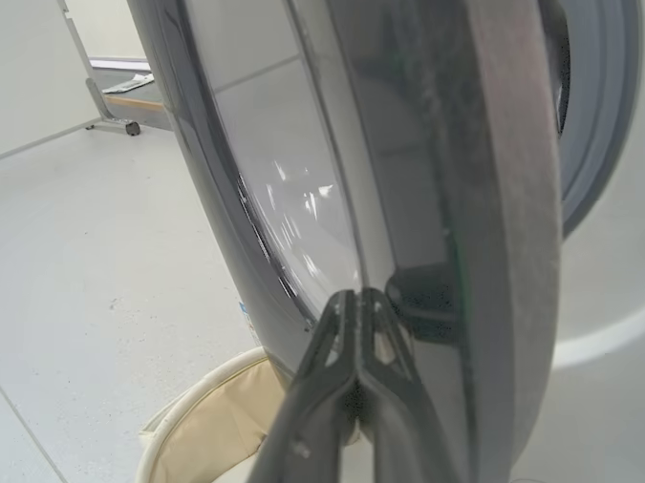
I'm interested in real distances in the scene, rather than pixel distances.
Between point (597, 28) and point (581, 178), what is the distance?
0.283 feet

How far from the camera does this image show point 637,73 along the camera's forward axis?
22.6cm

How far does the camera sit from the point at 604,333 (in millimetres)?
299

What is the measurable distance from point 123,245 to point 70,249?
16.1 centimetres

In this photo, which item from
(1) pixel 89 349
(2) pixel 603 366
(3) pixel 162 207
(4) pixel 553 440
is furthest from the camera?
(3) pixel 162 207

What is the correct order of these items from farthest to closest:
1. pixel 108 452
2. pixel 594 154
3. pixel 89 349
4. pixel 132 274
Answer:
pixel 132 274, pixel 89 349, pixel 108 452, pixel 594 154

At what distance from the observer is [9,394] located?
86.9 cm

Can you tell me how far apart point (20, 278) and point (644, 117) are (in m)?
1.356

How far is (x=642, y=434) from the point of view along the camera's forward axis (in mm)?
312

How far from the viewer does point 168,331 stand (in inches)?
37.56

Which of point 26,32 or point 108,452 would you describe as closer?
point 108,452

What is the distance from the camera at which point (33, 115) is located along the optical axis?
6.568ft

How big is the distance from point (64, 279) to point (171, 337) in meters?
0.424

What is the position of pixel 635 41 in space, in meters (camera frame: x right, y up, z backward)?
(0.156, 0.100, -0.219)

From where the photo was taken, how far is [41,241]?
136.2 centimetres

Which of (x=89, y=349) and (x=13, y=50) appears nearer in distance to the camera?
(x=89, y=349)

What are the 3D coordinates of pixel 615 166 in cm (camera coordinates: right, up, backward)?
(16.9, 4.3, -25.7)

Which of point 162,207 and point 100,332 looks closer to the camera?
point 100,332

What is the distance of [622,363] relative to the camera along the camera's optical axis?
29.4 centimetres

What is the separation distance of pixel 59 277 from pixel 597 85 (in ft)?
4.107

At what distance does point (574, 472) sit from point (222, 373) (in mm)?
371

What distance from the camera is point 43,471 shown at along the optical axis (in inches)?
28.20

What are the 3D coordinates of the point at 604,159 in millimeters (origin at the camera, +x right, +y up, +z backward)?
(164, 47, -259)
